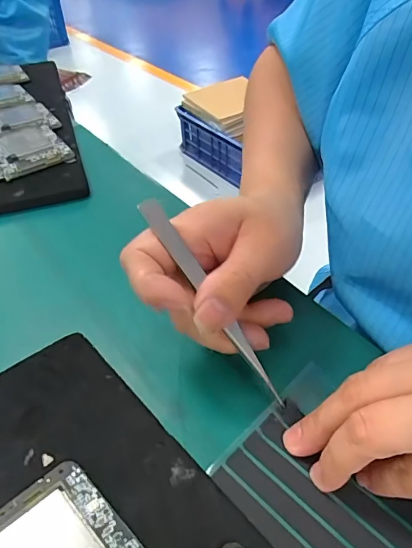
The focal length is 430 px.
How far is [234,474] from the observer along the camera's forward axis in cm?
20.6

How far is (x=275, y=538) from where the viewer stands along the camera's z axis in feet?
0.61

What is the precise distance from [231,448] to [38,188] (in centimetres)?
26.4

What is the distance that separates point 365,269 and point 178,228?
11.0 centimetres

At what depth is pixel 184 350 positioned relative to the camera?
0.842ft

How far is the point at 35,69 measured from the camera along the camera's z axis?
558 mm

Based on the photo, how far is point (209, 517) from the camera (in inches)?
7.17

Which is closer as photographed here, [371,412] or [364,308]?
[371,412]

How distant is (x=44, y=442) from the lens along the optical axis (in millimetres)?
205

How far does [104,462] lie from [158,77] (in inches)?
87.77

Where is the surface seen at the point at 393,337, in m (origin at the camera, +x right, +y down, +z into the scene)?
(0.107, 0.036, 0.246)

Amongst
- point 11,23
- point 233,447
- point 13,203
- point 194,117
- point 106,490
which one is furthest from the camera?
point 194,117

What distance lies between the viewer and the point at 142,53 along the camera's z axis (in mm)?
2473

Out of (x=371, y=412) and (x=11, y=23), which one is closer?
(x=371, y=412)

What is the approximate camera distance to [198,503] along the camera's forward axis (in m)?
0.19

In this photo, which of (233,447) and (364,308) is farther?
(364,308)

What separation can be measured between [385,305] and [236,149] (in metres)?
1.41

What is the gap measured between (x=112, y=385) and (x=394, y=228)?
0.17 m

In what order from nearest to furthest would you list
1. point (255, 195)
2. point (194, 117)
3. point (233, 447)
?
point (233, 447) → point (255, 195) → point (194, 117)

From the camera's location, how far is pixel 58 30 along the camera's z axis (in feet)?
7.56

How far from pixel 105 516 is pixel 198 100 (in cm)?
152.3

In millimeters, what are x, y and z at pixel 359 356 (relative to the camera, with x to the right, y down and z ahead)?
(87, 47, 246)

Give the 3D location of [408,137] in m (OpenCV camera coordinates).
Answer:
(0.104, -0.071, 0.222)
